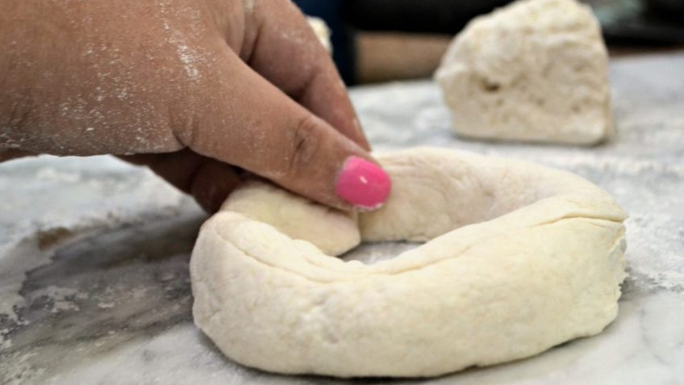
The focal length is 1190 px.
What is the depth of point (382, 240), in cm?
38.5
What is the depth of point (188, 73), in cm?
33.3
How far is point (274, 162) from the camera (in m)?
0.353
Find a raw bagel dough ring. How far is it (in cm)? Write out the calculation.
Location: (419, 296)
Endpoints: (194, 296), (623, 247)
Size in the image = √((623 - 194)² + (296 - 247)²) = 432 px
True size ≈ 11.5 cm
Depth = focal length × true size / size in the image = 1190 × 11.5 / 432 = 31.7 cm
